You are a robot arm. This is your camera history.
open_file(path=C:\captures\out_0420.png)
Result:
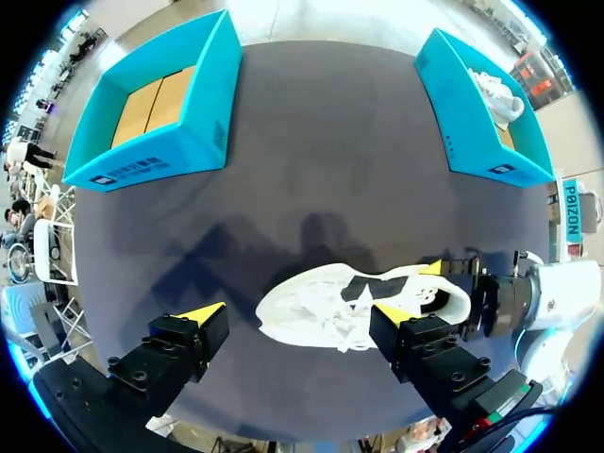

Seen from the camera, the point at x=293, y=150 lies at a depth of thirty centimetres.
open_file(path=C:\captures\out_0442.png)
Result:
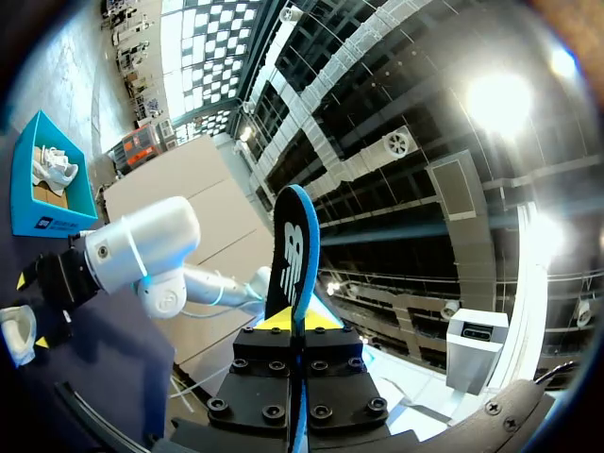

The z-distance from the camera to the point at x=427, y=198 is four hundred nineteen centimetres.
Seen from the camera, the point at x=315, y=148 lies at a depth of five hundred seventy-seven centimetres.
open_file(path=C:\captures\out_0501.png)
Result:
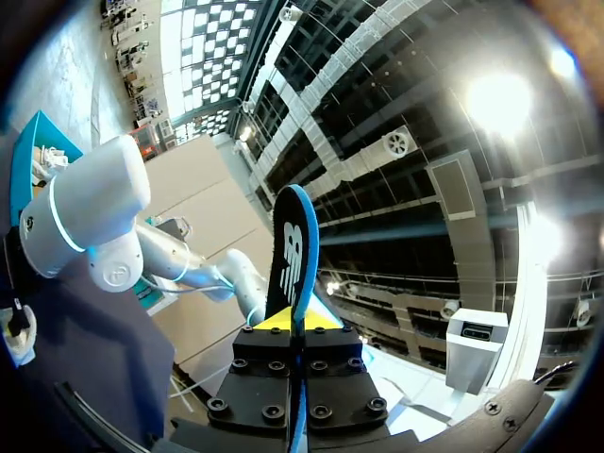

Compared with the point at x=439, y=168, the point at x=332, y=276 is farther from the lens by four hundred eighty centimetres.
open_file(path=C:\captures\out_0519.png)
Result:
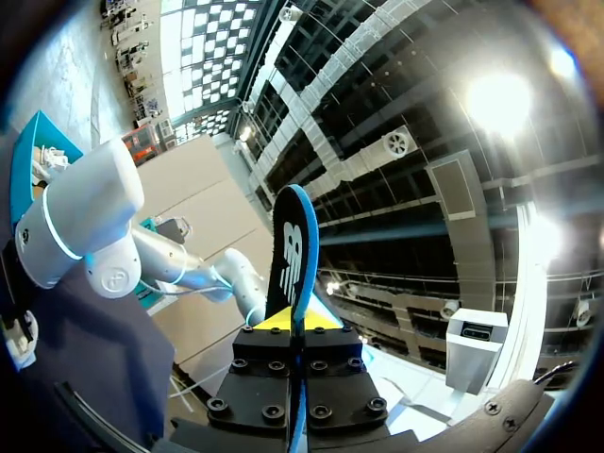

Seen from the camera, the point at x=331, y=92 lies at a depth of four hundred thirty-five centimetres.
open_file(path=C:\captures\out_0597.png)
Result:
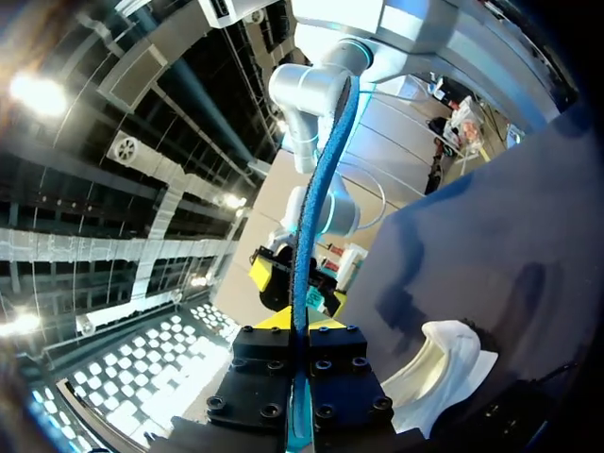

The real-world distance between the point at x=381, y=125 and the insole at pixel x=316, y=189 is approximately two hundred seventy-one centimetres.
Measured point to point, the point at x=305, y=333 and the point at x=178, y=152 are five hundred eighty-five centimetres apart.
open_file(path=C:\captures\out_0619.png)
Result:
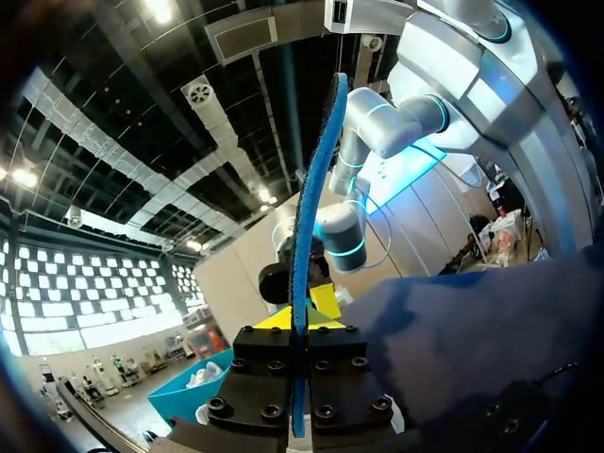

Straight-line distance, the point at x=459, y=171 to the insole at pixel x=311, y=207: three hundred eighteen centimetres.
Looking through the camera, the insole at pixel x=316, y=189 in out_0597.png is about nine centimetres away.
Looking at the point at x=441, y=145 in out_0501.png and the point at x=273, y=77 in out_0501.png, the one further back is the point at x=273, y=77 in out_0501.png.
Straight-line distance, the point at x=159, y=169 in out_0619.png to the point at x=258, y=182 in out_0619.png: three hundred fifty-four centimetres.
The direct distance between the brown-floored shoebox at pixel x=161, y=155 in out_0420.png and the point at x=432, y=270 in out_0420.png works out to forty-one centimetres.
